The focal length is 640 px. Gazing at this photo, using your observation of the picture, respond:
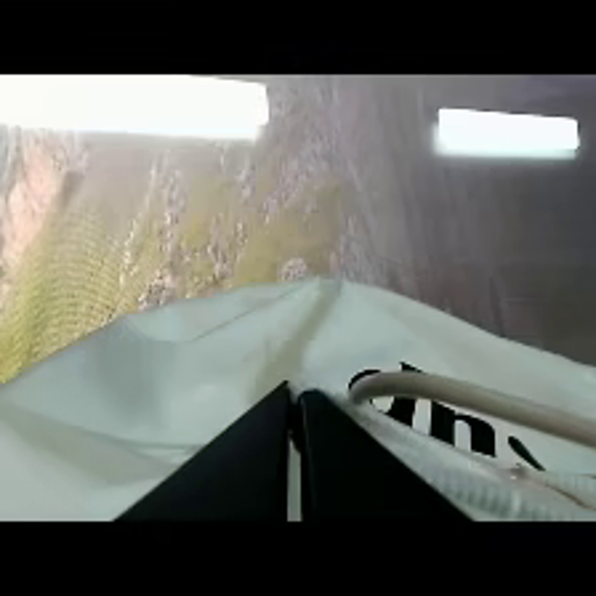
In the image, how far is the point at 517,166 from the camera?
0.48 meters

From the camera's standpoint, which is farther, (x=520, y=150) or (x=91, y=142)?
(x=520, y=150)

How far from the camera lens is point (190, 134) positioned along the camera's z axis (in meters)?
0.35

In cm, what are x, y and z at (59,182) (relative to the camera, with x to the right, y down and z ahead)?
(-10.9, -6.3, 31.9)

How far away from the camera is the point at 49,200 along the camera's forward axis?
316 mm

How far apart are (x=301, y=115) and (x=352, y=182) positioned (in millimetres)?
52

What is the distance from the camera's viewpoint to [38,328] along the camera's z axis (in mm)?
312

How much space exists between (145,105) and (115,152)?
32 millimetres

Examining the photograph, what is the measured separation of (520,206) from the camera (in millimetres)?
474

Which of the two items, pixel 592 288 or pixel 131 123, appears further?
pixel 592 288

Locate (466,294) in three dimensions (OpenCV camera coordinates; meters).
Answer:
(0.132, -0.010, 0.447)

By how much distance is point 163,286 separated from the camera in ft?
1.12

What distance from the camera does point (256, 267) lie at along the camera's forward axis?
0.37 m

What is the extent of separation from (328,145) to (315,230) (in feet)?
0.18

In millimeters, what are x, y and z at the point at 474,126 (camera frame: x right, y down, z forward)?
(141, -130, 457)

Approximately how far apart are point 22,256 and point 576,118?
0.43 meters

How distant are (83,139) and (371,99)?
0.620ft

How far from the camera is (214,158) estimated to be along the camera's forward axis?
14.23 inches

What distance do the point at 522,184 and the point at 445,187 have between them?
3.12 inches

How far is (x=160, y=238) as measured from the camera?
34.3cm
